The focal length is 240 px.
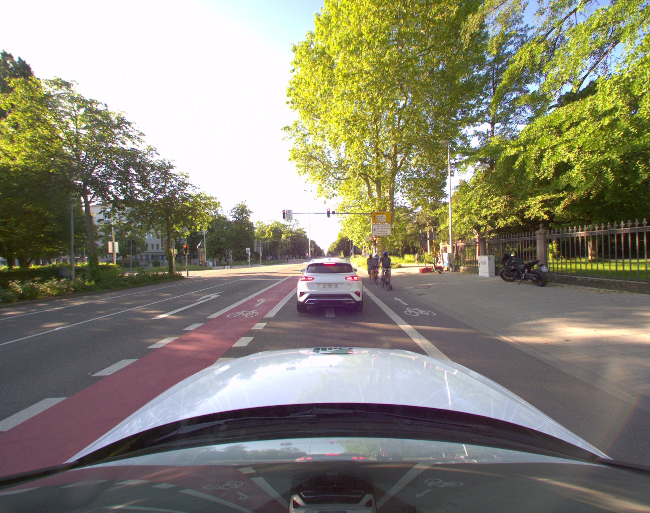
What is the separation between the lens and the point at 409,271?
18.8m

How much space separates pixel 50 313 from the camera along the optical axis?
764cm

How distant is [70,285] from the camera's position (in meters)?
13.1

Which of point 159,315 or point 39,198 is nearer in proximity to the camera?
point 159,315

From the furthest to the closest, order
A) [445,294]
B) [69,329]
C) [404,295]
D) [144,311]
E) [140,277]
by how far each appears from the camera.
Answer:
1. [140,277]
2. [404,295]
3. [445,294]
4. [144,311]
5. [69,329]

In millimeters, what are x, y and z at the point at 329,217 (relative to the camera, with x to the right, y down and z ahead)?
(-17, -3442, 22504)

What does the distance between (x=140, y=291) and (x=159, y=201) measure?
798 centimetres

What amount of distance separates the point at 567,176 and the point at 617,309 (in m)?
4.31

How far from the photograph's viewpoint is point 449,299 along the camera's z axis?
807cm

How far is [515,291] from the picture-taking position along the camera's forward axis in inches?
322

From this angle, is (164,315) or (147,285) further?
(147,285)

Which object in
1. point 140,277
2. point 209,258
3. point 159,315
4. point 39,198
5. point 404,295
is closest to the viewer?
point 159,315

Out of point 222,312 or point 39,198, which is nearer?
point 222,312

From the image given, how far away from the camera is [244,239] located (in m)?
65.3

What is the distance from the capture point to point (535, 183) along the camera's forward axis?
9.62 meters

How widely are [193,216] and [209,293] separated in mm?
14346

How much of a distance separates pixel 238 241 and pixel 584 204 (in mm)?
61312

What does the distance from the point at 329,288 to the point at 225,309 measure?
3.32 m

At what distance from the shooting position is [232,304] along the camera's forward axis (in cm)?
807

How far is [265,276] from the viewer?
1943cm

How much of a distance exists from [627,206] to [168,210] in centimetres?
3748

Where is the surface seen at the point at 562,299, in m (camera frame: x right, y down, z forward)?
(6.28, 1.19, 6.56)

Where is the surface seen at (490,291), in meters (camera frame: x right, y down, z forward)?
(5.67, 1.26, 8.59)
